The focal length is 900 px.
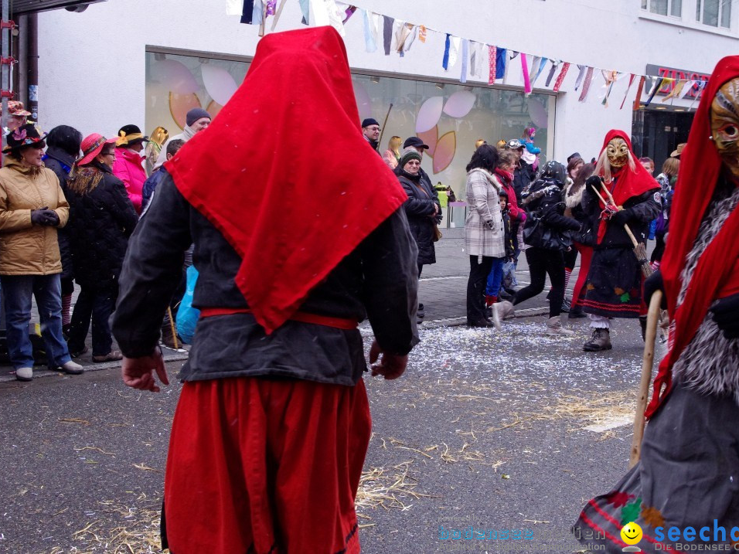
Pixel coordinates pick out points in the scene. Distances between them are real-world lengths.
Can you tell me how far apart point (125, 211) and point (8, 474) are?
2.67 meters

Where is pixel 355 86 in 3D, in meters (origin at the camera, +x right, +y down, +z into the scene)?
(-0.26, -3.44, 16.24)

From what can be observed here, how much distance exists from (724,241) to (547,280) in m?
10.4

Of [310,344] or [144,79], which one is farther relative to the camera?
[144,79]

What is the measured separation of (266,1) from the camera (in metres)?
8.71

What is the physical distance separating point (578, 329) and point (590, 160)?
12.0m

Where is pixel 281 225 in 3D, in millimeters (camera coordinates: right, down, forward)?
(-231, -137, 2381)

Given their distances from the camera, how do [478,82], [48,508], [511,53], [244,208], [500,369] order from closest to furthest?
1. [244,208]
2. [48,508]
3. [500,369]
4. [511,53]
5. [478,82]

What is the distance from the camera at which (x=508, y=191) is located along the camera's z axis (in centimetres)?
969

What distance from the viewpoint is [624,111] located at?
2120 centimetres

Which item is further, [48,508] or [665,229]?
[665,229]

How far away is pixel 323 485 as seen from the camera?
2463 mm

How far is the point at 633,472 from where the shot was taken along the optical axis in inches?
118

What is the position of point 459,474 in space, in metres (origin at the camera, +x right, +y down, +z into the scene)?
(0.47, 1.03, 4.68)

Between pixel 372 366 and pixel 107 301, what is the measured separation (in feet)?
14.5

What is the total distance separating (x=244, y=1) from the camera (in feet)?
28.3

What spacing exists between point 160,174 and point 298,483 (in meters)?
4.74

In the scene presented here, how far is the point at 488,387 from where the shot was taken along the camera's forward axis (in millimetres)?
6582

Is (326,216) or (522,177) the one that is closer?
(326,216)

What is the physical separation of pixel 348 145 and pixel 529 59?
1696 cm

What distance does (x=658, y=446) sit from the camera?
2.84m

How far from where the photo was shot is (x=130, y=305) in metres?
2.52

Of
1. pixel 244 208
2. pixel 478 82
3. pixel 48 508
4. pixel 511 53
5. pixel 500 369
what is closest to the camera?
pixel 244 208
